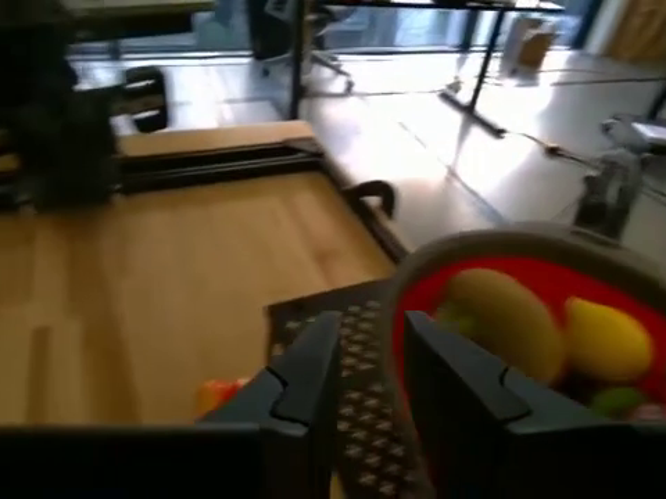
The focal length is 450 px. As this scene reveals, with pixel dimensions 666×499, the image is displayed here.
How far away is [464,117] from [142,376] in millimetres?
3175

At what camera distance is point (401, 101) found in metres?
3.292

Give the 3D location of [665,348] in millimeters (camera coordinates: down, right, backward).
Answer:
(55, 184, -246)

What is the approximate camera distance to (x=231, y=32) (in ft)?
11.211

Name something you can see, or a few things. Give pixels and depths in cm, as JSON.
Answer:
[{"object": "kiwi", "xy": [502, 322], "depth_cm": 22.6}]

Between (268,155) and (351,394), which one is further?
(268,155)

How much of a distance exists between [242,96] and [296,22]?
765 millimetres

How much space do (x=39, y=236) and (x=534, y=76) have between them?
438.0 centimetres

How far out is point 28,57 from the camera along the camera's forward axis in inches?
12.66

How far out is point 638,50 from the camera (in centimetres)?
434.5

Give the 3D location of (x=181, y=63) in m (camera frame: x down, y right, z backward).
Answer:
(-1.411, -1.149, -3.385)

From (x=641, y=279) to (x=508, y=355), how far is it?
0.377 feet

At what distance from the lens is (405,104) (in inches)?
129.04

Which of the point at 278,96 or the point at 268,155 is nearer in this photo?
the point at 268,155

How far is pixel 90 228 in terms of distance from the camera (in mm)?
579

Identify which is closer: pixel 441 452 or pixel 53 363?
pixel 441 452

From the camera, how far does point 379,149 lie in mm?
2675

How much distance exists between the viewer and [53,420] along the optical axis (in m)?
0.380
